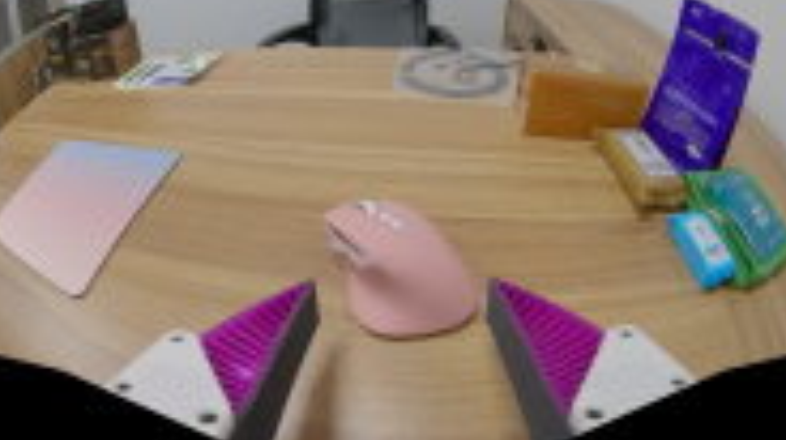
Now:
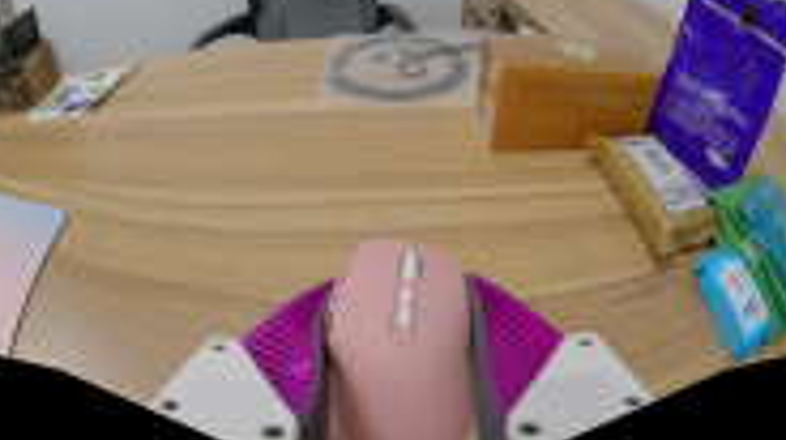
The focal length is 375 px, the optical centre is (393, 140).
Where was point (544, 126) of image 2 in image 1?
[562, 118]
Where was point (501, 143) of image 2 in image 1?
[531, 128]
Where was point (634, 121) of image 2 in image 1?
[629, 119]
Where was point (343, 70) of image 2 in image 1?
[412, 73]
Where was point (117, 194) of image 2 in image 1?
[232, 143]
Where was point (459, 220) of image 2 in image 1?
[499, 172]
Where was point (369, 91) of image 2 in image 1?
[433, 89]
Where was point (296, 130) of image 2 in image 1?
[380, 110]
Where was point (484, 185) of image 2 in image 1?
[517, 154]
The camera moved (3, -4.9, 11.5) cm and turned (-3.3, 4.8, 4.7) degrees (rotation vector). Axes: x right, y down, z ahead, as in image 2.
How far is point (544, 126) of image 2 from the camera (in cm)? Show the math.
Same point in image 1: (562, 118)
Lens distortion: too large to triangulate
Estimated depth ≈ 28.2 cm
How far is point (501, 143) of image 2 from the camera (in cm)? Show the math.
Same point in image 1: (531, 128)
Lens distortion: small
Corrected for the turn = (531, 128) rotated by (3.3, -4.8, -4.7) degrees = (495, 97)
Shift in y = 97 - 143 = -46 px
Pixels from centre = 97 - 140 = -43 px
Depth = (focal length * move down - pixels from centre * move ahead) / shift = (375 * (-4.9) - (-43) * 11.5) / (-46) = (-1837.5 - (-494.5)) / (-46) = -1343 / (-46) = 29.2 cm
